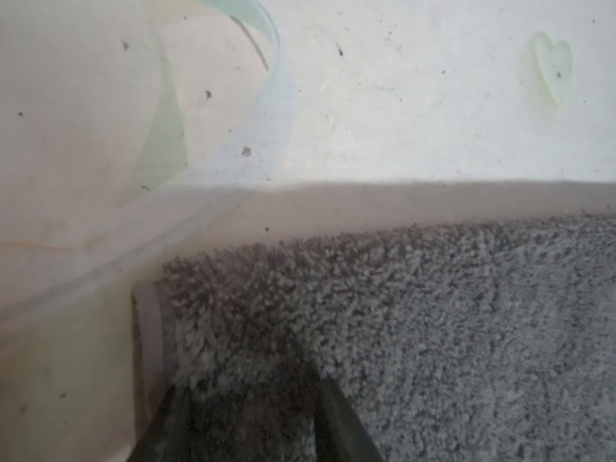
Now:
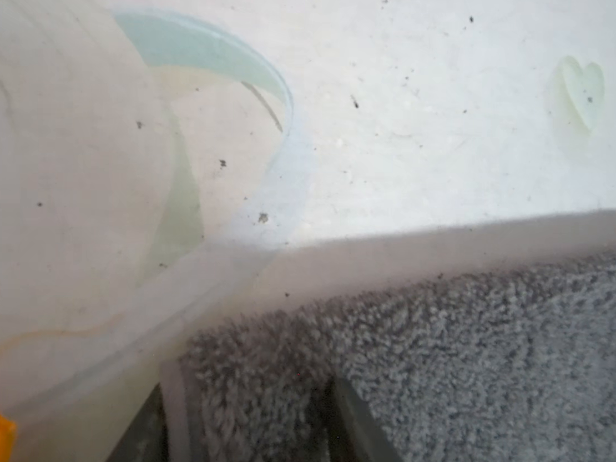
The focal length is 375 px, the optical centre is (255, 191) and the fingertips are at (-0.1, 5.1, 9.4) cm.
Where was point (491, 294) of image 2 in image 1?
[462, 239]
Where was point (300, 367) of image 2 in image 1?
[273, 293]
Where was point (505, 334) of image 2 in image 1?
[474, 276]
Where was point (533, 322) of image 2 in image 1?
[500, 269]
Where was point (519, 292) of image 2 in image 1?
[488, 240]
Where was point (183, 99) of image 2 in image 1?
[171, 26]
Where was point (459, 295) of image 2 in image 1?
[433, 239]
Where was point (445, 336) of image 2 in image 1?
[420, 273]
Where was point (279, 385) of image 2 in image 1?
[251, 311]
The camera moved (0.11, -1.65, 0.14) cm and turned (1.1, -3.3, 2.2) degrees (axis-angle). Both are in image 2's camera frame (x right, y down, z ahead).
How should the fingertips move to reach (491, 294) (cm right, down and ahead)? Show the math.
Match in image 1: (462, 239)
Lens distortion: small
Without the rotation = (462, 239) rotated by (-1.1, 3.3, -2.2) degrees = (494, 239)
Parallax in y = 239 - 294 = -55 px
Pixels from centre = 239 - 191 = 48 px
Depth = (focal length * move down - pixels from centre * move ahead) / parallax = (375 * (-1.65) - 48 * 0.14) / (-55) = (-618.75 - 6.72) / (-55) = -625.47 / (-55) = 11.4 cm
Right of the camera ≈ 7.2 cm
Down from the camera ≈ 2.9 cm
Offset = (right, down, depth) - fingertips = (7.2, 2.9, 11.4) - (-0.1, 5.1, 9.4) = (7.3, -2.2, 2.0) cm
If I closed now, would that point be between the fingertips? no
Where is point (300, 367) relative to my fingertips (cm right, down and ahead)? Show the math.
Match in image 1: (273, 293)
Lens distortion: small
Without the rotation = (273, 293) rotated by (-1.1, 3.3, -2.2) degrees = (299, 300)
Parallax in y = 300 - 367 = -67 px
Pixels from centre = 300 - 191 = 109 px
Depth = (focal length * move down - pixels from centre * move ahead) / parallax = (375 * (-1.65) - 109 * 0.14) / (-67) = (-618.75 - 15.26) / (-67) = -634.01 / (-67) = 9.5 cm
Right of the camera ≈ 1.1 cm
Down from the camera ≈ 4.2 cm
Offset = (right, down, depth) - fingertips = (1.1, 4.2, 9.5) - (-0.1, 5.1, 9.4) = (1.2, -0.9, 0.1) cm
If I closed now, would that point be between the fingertips? yes
